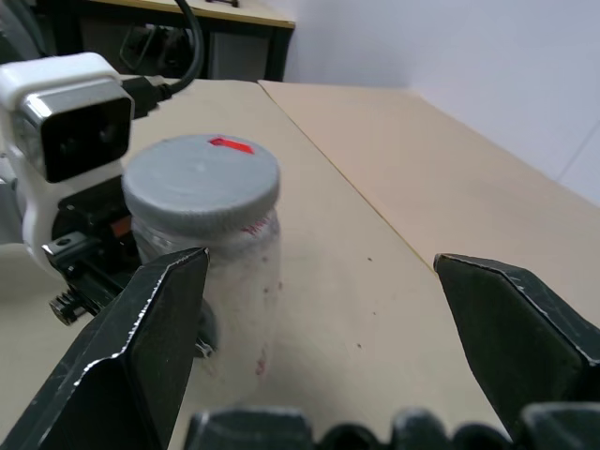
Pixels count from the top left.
Q1. Depth estimate for the grey lid at [202, 178], please. (Unit: millimetres)
A1. 127 mm

Q2. Tell me whether the surface at [21, 65] is closer to the camera than the surface at [108, 193]. True or false?
A2. true

Q3. Where along the depth axis is the surface at [194, 64], counting from the camera (millimetres)?
A3. 222 mm

Q4. Compare the depth of the surface at [268, 117] and the surface at [114, 224]; which is closer to the camera?
A4. the surface at [114, 224]

Q5. Measured from the camera, is the surface at [557, 328] farther than the surface at [173, 258]? True or false?
A5. false

Q6. how far apart the grey lid at [202, 178] and the surface at [108, 193]
(Unit: millimetres)
A6. 76 mm

Q7. Any idea how far the surface at [173, 258] is from the surface at [268, 117] (millimetres)?
A7. 542 mm

